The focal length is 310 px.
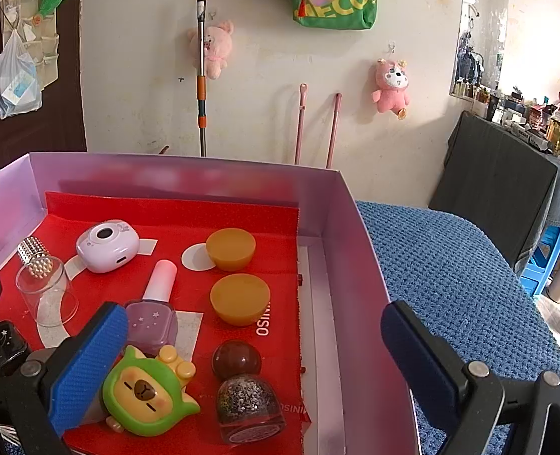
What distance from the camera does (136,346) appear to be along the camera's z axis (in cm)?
14.9

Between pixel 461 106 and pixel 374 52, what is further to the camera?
pixel 461 106

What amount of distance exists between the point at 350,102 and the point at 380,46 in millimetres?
291

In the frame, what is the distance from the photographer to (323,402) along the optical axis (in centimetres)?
15.2

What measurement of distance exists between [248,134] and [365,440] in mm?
1316

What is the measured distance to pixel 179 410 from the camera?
0.391 feet

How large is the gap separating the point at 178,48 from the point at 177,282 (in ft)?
4.057

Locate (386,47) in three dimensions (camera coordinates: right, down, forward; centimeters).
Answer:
(47.0, -75.4, 109.0)

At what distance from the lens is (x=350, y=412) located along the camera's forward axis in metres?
0.138

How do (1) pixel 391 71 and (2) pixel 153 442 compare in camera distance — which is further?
(1) pixel 391 71

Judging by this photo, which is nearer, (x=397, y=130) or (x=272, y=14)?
(x=272, y=14)

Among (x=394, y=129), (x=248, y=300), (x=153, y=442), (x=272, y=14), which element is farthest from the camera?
(x=394, y=129)

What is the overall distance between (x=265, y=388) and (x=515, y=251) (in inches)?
44.39

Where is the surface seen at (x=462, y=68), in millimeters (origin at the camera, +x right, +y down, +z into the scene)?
(880, -730, 1123)

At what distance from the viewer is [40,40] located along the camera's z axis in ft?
2.363

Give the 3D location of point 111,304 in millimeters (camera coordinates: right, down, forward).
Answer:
(-59, 28, 95)

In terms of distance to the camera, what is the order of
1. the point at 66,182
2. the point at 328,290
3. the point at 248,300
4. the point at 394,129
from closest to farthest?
the point at 248,300 < the point at 328,290 < the point at 66,182 < the point at 394,129

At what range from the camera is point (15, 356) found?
0.375 ft

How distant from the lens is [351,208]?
20.3 cm

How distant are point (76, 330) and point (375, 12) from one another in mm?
1275

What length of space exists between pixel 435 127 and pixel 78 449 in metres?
1.568

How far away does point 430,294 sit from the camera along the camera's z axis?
0.237m

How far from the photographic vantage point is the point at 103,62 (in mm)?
1097
